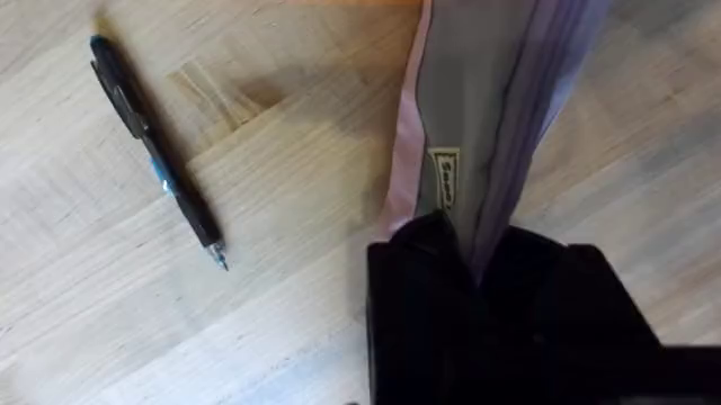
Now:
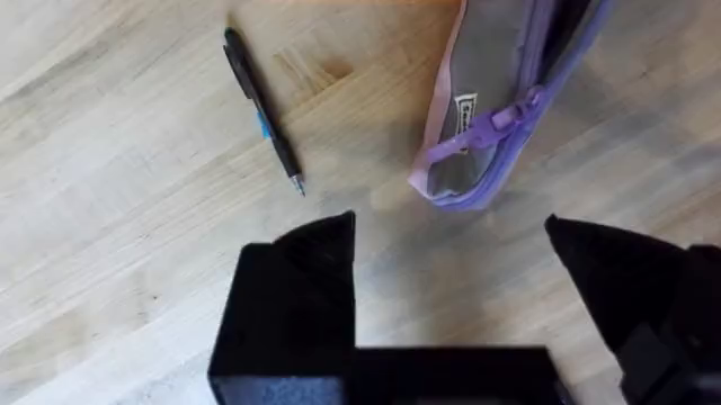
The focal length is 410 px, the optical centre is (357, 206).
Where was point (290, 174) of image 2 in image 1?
[204, 243]
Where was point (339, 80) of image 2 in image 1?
[267, 109]
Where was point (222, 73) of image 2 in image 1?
[96, 101]
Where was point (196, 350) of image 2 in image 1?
out of view
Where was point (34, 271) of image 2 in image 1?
out of view
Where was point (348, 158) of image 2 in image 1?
[286, 215]
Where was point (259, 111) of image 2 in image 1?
[153, 156]
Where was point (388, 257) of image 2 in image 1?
[344, 339]
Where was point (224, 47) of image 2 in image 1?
[93, 64]
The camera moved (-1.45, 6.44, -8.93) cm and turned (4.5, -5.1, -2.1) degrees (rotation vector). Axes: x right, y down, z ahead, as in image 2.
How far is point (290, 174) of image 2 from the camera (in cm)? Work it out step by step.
Same point in image 1: (204, 243)
Lens distortion: small
Without the rotation = (204, 243) rotated by (-4.5, 5.1, 2.1) degrees = (241, 269)
Parallax in y = 269 - 174 = 95 px
Pixels from centre = 269 - 206 = 63 px
Depth = (focal length × move down - pixels from centre × move ahead) / parallax = (410 × 6.44 - 63 × (-8.93)) / 95 = (2640.4 - (-562.59)) / 95 = 3202.99 / 95 = 33.7 cm
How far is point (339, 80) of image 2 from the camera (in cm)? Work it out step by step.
Same point in image 1: (267, 109)
Lens distortion: small
Without the rotation = (267, 109) rotated by (-4.5, 5.1, 2.1) degrees = (309, 141)
Parallax in y = 141 - 80 = 61 px
Pixels from centre = 141 - 206 = -65 px
Depth = (focal length × move down - pixels from centre × move ahead) / parallax = (410 × 6.44 - (-65) × (-8.93)) / 61 = (2640.4 - 580.45) / 61 = 2059.95 / 61 = 33.8 cm
